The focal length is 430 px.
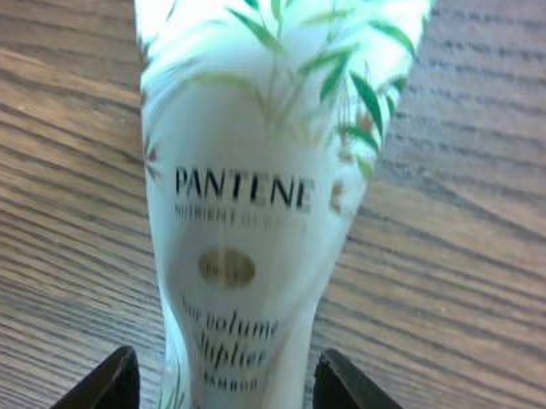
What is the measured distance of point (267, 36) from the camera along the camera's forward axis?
0.097 meters

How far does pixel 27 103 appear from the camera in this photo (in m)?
0.127

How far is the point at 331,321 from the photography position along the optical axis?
135 mm

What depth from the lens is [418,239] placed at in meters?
0.130

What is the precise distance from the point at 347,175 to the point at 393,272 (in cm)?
4.0

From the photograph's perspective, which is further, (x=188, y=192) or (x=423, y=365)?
(x=423, y=365)

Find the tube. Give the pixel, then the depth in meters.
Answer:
(248,229), 0.098 meters

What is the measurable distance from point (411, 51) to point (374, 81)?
0.057ft

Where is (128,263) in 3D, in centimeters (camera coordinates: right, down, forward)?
(-4.6, 1.9, 13.4)

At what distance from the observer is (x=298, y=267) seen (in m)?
0.103

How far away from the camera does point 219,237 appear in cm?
9.7

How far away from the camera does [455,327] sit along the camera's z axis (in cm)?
13.4

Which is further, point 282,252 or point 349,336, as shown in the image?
point 349,336

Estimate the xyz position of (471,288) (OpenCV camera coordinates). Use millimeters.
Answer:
(57, 25, 132)

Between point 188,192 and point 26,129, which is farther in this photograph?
point 26,129

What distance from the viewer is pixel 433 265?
13.1cm

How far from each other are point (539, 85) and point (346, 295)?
0.077 metres
